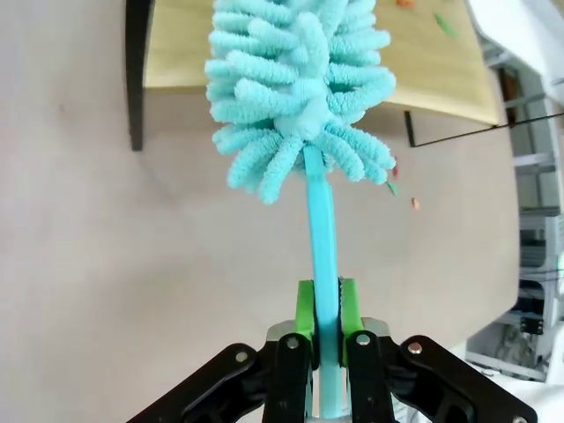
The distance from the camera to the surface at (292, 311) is 38.1 cm.
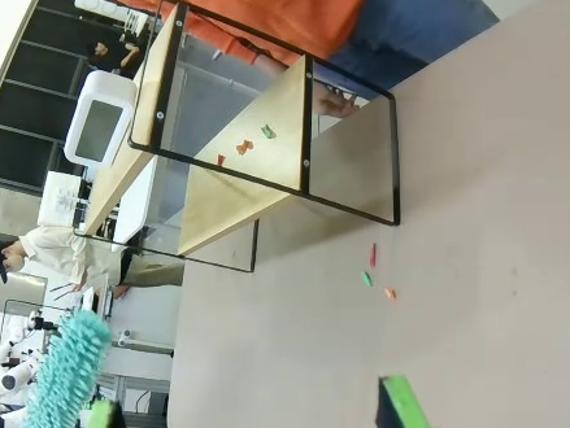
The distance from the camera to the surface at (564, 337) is 37.1 cm.
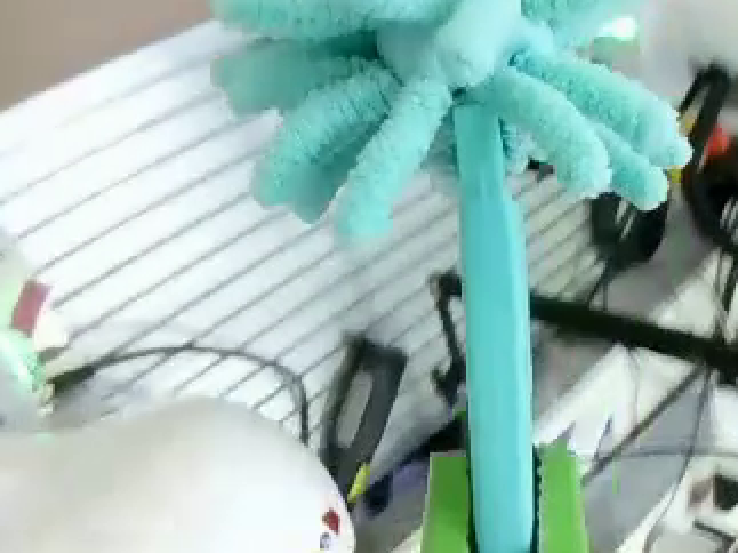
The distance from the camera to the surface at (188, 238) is 66.5 cm.
